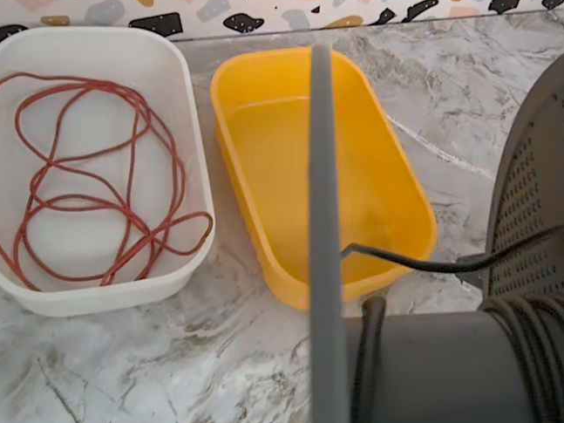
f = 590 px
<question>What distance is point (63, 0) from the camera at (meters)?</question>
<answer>0.588</answer>
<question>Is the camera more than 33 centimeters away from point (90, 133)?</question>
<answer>yes</answer>
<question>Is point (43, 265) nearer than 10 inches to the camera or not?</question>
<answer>no</answer>
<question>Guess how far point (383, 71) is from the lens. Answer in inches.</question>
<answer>27.3</answer>
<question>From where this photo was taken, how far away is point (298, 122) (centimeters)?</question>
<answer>62.1</answer>
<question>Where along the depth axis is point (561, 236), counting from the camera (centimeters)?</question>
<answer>14.1</answer>
